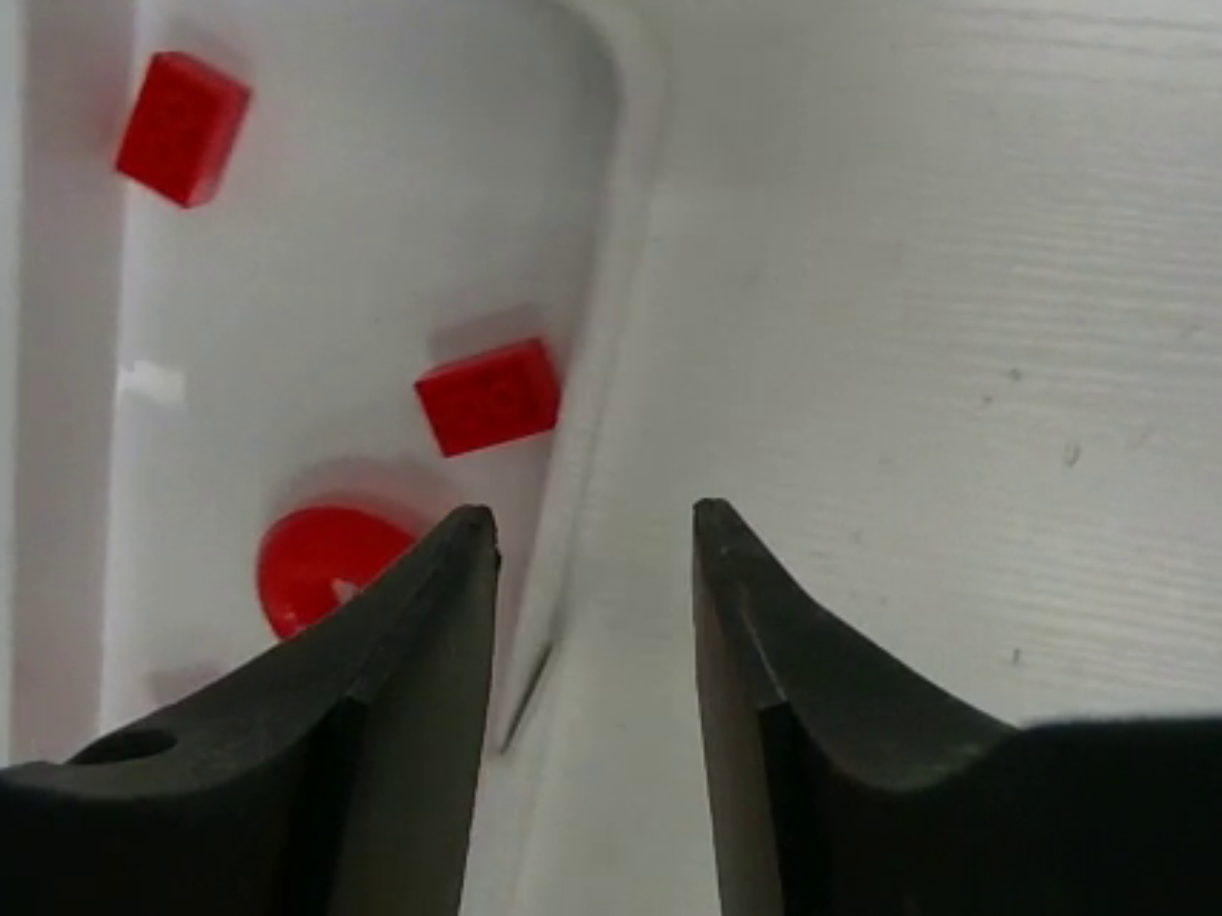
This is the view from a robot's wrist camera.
the small red lego @ <190, 107> breadth: 2.0 cm
the small red lego @ <190, 107> camera range: 20.8 cm
